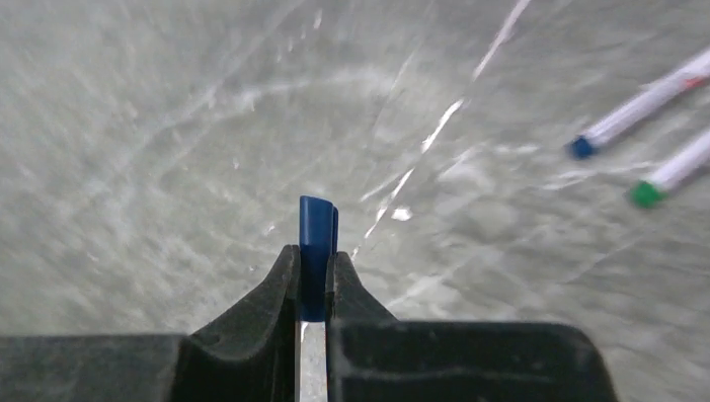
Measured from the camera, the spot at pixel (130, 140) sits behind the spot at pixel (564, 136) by 9.1 centimetres.
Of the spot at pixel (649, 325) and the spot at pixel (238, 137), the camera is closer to the spot at pixel (649, 325).
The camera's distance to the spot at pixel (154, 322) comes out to 25.6 centimetres.
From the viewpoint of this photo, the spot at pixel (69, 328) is 27.6 centimetres away.
